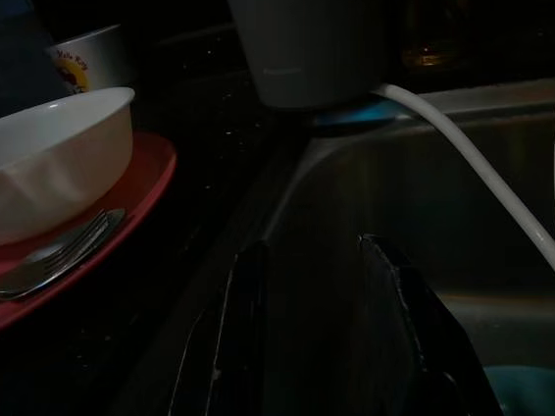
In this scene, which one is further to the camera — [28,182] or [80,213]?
[80,213]

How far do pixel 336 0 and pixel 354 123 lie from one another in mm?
91

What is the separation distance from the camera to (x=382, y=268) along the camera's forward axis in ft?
0.289

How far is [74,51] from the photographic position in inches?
15.73

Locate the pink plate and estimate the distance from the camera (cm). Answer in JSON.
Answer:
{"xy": [148, 175], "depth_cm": 22.3}

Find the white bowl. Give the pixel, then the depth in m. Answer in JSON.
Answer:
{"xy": [44, 161], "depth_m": 0.177}

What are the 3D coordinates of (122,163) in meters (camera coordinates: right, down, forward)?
(-0.087, -0.025, 0.224)

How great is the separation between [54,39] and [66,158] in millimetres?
346

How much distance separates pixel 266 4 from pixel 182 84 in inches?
8.54

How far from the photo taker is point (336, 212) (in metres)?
0.289

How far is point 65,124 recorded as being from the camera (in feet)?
0.940

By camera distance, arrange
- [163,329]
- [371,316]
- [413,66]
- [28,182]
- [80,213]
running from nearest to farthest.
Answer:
[371,316], [163,329], [28,182], [80,213], [413,66]

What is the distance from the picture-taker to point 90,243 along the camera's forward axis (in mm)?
175

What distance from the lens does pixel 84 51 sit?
15.76 inches

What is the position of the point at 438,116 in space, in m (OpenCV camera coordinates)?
(0.112, -0.064, 0.271)

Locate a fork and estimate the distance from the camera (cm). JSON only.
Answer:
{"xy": [59, 253], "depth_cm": 17.9}

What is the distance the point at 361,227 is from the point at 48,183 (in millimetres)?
209

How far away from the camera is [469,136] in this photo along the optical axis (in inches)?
10.84

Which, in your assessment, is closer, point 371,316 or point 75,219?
point 371,316

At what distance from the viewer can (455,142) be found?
10.49 inches
